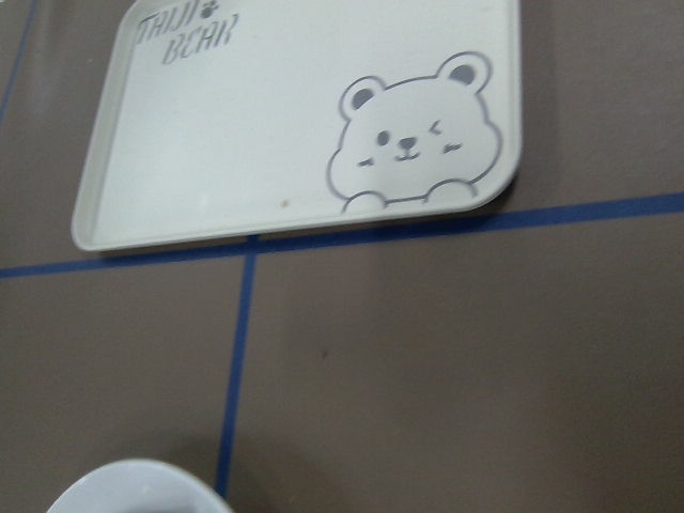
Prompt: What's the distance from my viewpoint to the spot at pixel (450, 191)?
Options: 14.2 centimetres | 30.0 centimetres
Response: 30.0 centimetres

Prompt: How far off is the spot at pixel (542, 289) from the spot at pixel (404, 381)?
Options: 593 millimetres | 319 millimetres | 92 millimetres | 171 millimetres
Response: 92 millimetres

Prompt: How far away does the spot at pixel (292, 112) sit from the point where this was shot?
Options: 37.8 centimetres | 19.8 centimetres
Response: 37.8 centimetres

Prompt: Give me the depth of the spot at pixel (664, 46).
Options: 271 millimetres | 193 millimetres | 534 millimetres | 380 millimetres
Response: 271 millimetres

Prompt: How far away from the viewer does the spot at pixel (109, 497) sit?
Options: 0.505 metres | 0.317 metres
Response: 0.317 metres

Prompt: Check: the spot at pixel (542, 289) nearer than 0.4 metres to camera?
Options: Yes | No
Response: Yes

